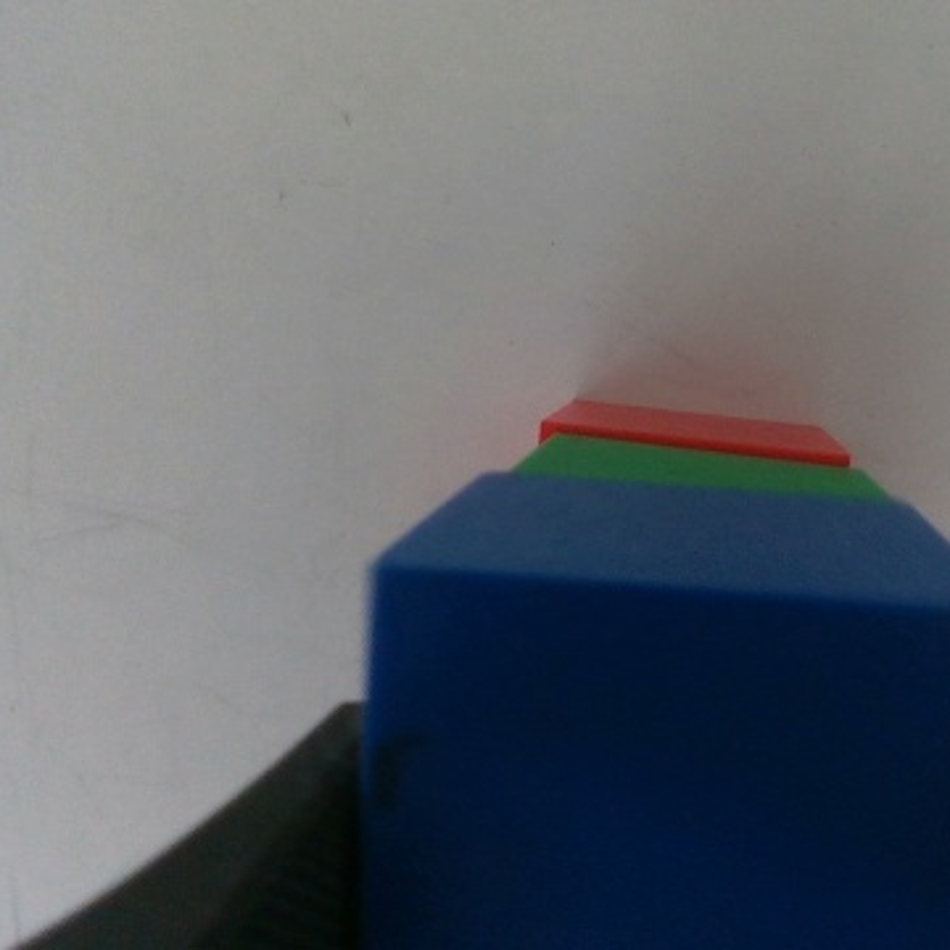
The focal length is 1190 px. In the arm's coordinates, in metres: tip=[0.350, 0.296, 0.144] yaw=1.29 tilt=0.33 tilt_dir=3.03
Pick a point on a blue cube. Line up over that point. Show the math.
Blue cube: pixel (690, 713)
Going straight down, the gripper lands at: (665, 803)
Error right in the picture ≈ 0.002 m
Error up in the picture ≈ 0.014 m
Picture right, in the arm's axes = (cos(yaw), sin(yaw)) = (cos(1.29), sin(1.29)) = (0.277, 0.961)
Picture up, in the arm's axes = (-sin(yaw), cos(yaw)) = (-0.961, 0.277)
Move = error right × picture right + error up × picture up = 0.002 × (0.277, 0.961) + 0.014 × (-0.961, 0.277) = (-0.013, 0.006) m
Goal = tip + move = (0.350, 0.296) + (-0.013, 0.006) = (0.337, 0.302) m
Distance to move = √((-0.013)² + 0.006²) = 0.014 m
Lined up to begin with (within 0.02 m)? 0.014 < 0.02, so yes
